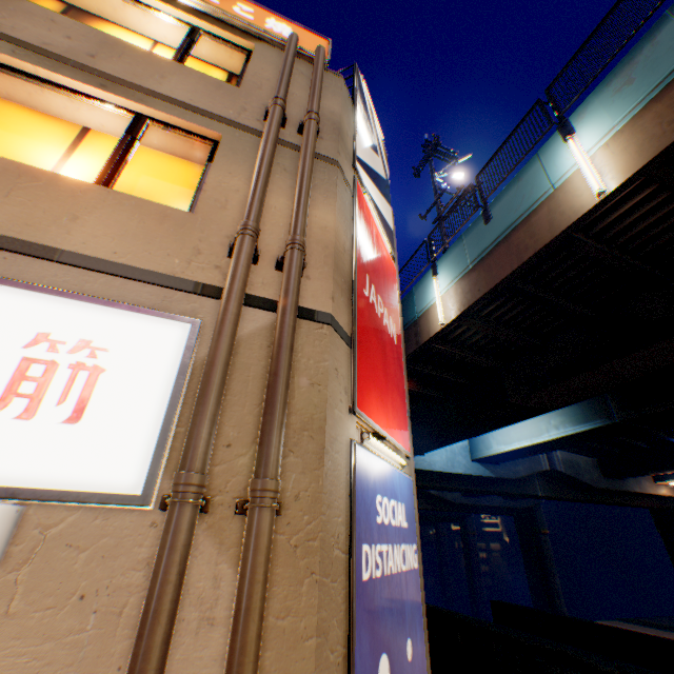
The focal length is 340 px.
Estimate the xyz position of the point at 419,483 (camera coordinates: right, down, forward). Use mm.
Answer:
(4899, 8705, 19969)

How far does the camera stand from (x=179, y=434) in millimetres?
2781

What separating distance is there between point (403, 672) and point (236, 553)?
285 centimetres

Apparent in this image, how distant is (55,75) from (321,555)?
622cm

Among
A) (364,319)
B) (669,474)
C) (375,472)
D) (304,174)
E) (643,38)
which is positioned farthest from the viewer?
(669,474)

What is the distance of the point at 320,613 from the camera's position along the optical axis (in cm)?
259

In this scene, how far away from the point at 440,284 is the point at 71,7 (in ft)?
34.0

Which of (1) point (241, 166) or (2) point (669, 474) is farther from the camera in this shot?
(2) point (669, 474)

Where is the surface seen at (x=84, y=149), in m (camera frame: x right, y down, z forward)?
(-3.37, -2.51, 4.50)

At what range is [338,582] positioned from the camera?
2930 mm

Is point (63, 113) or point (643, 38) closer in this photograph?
point (63, 113)

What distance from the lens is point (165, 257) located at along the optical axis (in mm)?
3512

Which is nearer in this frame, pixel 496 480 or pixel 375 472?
pixel 375 472

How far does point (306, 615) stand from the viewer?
8.26 feet

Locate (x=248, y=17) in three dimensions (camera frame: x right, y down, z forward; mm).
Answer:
(-1691, -6072, 6402)

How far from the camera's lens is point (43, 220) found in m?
3.23

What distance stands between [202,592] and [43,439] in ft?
4.96

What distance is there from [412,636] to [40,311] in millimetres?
5378

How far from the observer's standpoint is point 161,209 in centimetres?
378

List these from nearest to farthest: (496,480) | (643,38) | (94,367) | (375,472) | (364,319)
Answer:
(94,367), (375,472), (364,319), (643,38), (496,480)

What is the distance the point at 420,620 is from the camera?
4680 mm

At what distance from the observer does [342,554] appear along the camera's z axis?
3.10 metres

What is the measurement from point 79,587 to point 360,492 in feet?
7.81
